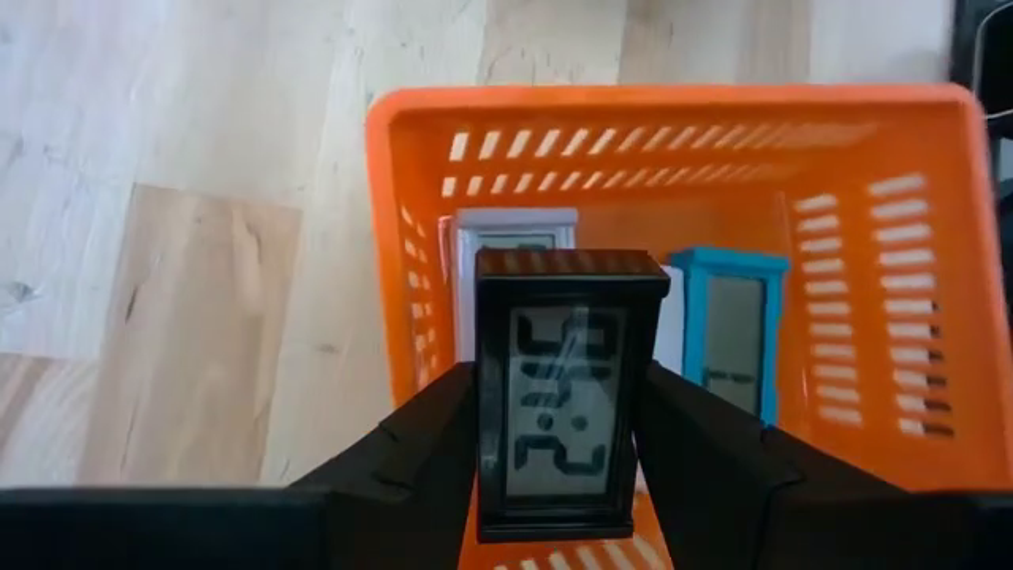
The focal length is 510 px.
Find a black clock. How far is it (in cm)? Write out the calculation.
Location: (570, 388)
Opposite edges: (565, 539), (572, 251)
Apparent size = √((572 − 565)² + (539 − 251)²) = 288 px
Actual size ≈ 5.7 cm
Distance = focal length × actual size ÷ apparent size = 510 × 5.7 ÷ 288 = 10.1 cm
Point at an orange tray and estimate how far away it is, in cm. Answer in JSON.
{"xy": [902, 301], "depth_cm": 13.9}
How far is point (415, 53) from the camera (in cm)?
15.4
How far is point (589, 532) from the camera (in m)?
0.101
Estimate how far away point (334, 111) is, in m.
0.138
